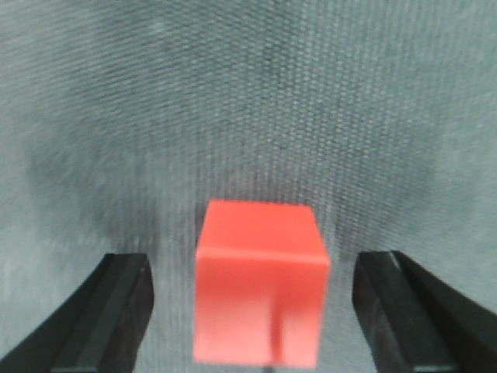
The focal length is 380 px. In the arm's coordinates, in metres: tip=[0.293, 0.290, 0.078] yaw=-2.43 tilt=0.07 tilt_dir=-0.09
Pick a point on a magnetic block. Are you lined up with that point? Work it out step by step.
Magnetic block: at (265, 263)
Going straight down, the gripper lands at: (248, 268)
Error right in the image ≈ 0.005 m
Error up in the image ≈ 0.013 m
Image right, in the arm's axes = (cos(yaw), sin(yaw)) = (cos(-2.43), sin(-2.43)) = (-0.757, -0.653)
Image up, in the arm's axes = (-sin(yaw), cos(yaw)) = (0.653, -0.757)
Move = error right × image right + error up × image up = 0.005 × (-0.757, -0.653) + 0.013 × (0.653, -0.757) = (0.005, -0.013) m
Goal = tip + move = (0.293, 0.290) + (0.005, -0.013) = (0.298, 0.277) m
Length of the move = √(0.005² + (-0.013)²) = 0.014 m
Lined up (within 0.02 m)? 0.014 < 0.02, so yes
